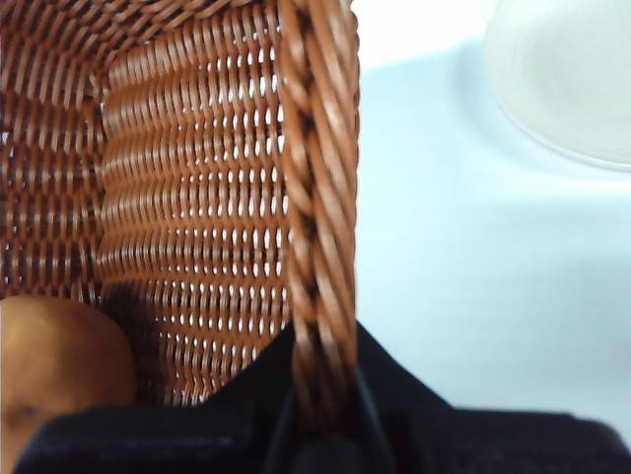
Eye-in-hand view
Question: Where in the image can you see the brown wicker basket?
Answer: x=196, y=178

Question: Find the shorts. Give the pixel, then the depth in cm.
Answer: I don't see any shorts in this image.

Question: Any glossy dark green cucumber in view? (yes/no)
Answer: No.

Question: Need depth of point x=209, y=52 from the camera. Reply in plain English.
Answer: 19.1 cm or so.

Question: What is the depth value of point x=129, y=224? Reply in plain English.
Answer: About 22.0 cm from the camera.

